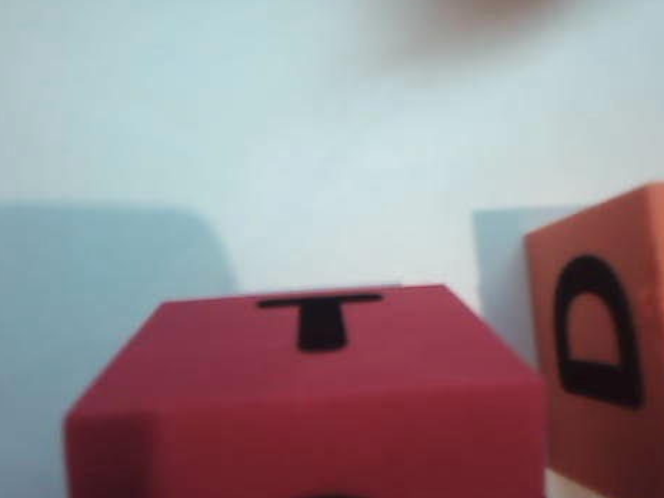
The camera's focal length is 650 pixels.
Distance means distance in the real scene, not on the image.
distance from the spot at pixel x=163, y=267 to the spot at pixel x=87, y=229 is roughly 1.7 cm
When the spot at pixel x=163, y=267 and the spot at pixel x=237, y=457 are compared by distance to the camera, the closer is the spot at pixel x=237, y=457.
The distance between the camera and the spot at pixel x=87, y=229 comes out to 13.6 cm.
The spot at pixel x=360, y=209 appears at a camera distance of 14.0 cm.
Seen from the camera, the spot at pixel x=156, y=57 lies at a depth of 14.1 cm.
